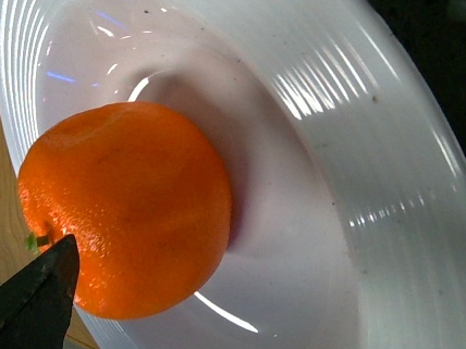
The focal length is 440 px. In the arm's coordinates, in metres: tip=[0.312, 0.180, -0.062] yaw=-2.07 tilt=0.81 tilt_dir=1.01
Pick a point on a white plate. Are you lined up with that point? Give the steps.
White plate: pixel (333, 252)
Going straight down, the gripper lands at: (326, 193)
Gap right in the image ≈ 0.005 m
Gap up in the image ≈ -0.018 m
Image right, in the arm's axes = (cos(yaw), sin(yaw)) = (cos(-2.07), sin(-2.07)) = (-0.479, -0.878)
Image up, in the arm's axes = (-sin(yaw), cos(yaw)) = (0.878, -0.479)
Move = gap right × image right + gap up × image up = 0.005 × (-0.479, -0.878) + (-0.018) × (0.878, -0.479) = (-0.018, 0.004) m
Goal = tip + move = (0.312, 0.180) + (-0.018, 0.004) = (0.294, 0.184) m
Length of the move = √((-0.018)² + 0.004²) = 0.018 m
Lined up (within 0.02 m)? 0.018 < 0.02, so yes
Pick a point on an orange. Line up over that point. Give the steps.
Orange: pixel (122, 176)
Going straight down, the gripper lands at: (326, 193)
Gap right in the image ≈ -0.043 m
Gap up in the image ≈ 0.002 m
Image right, in the arm's axes = (cos(yaw), sin(yaw)) = (cos(-2.07), sin(-2.07)) = (-0.479, -0.878)
Image up, in the arm's axes = (-sin(yaw), cos(yaw)) = (0.878, -0.479)
Move = gap right × image right + gap up × image up = -0.043 × (-0.479, -0.878) + 0.002 × (0.878, -0.479) = (0.022, 0.037) m
Goal = tip + move = (0.312, 0.180) + (0.022, 0.037) = (0.334, 0.217) m
Length of the move = √(0.022² + 0.037²) = 0.043 m
Lined up before moving (within 0.02 m)? 0.043 ≥ 0.02, so no
